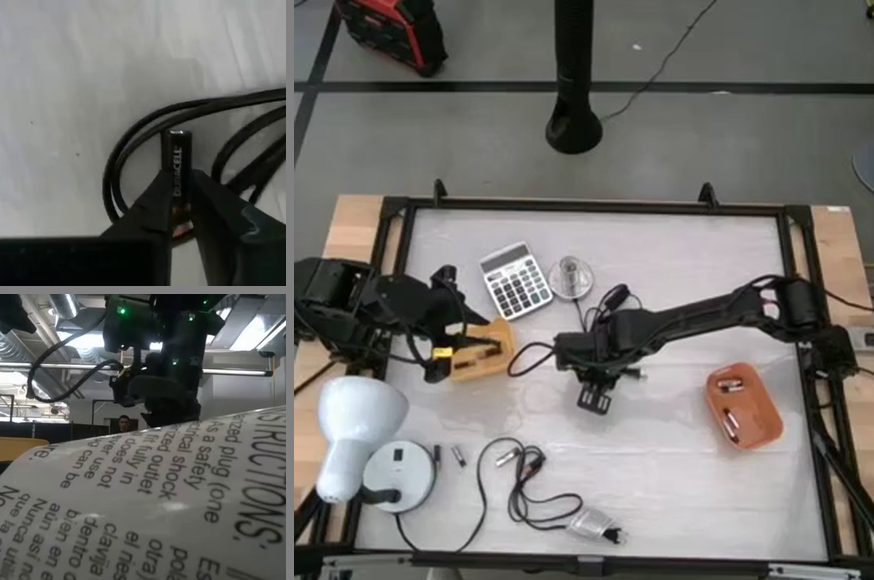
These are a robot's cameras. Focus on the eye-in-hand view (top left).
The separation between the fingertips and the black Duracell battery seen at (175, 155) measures 15 mm.
